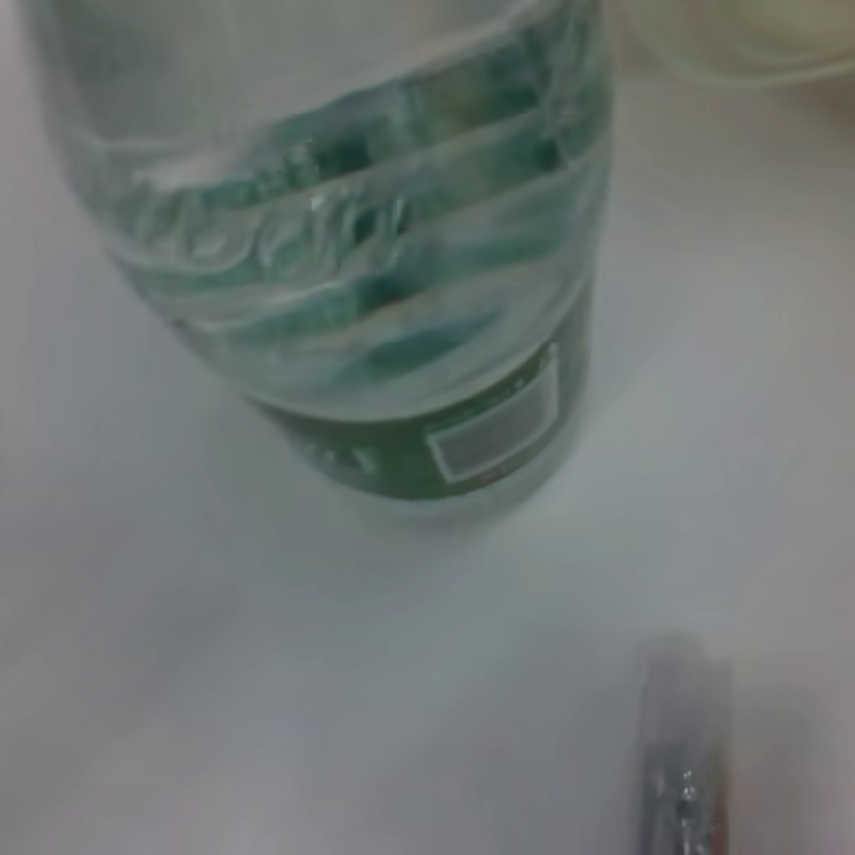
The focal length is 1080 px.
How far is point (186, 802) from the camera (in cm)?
20.2
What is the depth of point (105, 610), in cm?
21.4
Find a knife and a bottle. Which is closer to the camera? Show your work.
Knife: at (683, 766), depth ~ 19.2 cm
Bottle: at (380, 266), depth ~ 10.3 cm
Compare the depths: 10.3 < 19.2
Answer: bottle
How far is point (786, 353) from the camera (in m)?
0.21
